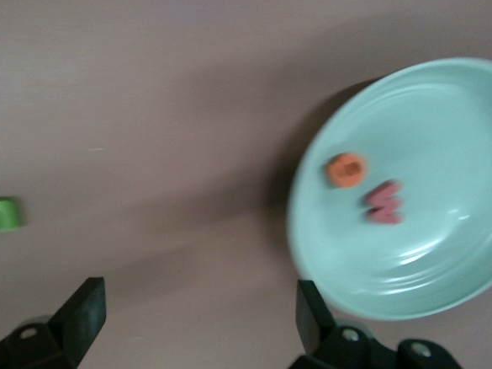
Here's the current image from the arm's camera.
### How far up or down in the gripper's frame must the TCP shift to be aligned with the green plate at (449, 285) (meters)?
The up/down move of the end effector in its own frame that lines it up with the green plate at (449, 285) is 0.048m down.

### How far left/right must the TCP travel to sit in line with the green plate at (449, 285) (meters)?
Seen from the wrist camera, the green plate at (449, 285) is offset from the fingertips by 0.197m to the right.

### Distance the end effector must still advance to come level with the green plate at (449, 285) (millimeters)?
The along-axis distance from the fingertips to the green plate at (449, 285) works out to 95mm.

